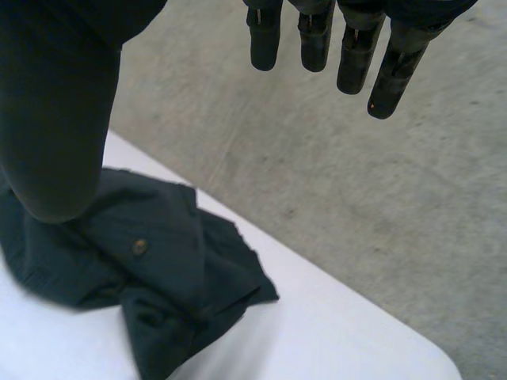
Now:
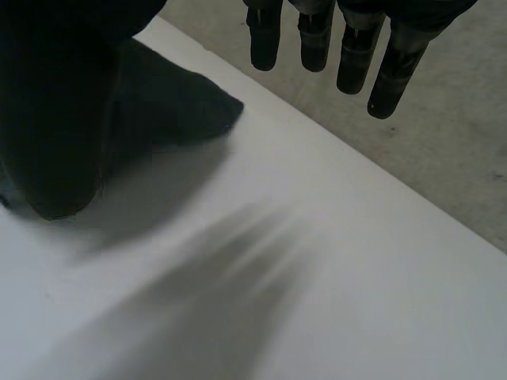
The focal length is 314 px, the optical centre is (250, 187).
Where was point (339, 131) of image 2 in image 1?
[247, 213]
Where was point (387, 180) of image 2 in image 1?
[290, 259]
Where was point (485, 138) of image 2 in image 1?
[362, 218]
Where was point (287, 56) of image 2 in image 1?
[196, 147]
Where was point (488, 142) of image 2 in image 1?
[365, 221]
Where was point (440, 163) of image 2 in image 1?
[332, 240]
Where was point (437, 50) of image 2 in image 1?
[318, 148]
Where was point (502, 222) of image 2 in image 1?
[386, 288]
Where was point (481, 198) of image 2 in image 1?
[367, 268]
